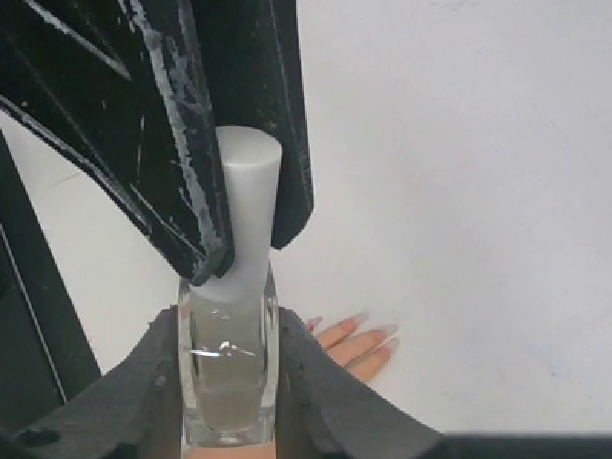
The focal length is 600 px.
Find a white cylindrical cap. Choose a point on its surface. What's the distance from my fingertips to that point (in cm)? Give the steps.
Where the fingertips would meet: pixel (231, 324), depth: about 14.9 cm
White cylindrical cap: pixel (250, 152), depth: about 10.3 cm
Ahead = object depth - fingertip depth = 10.3 - 14.9 = -4.6 cm
Right of the fingertips: about 0.4 cm
Down from the fingertips: about -3.5 cm
Distance = sqrt(ahead^2 + right^2 + down^2) = sqrt((-4.6)^2 + 0.4^2 + (-3.5)^2) = 5.8 cm
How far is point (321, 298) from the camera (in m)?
0.483
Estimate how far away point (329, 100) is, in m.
0.569
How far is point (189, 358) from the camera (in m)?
0.123
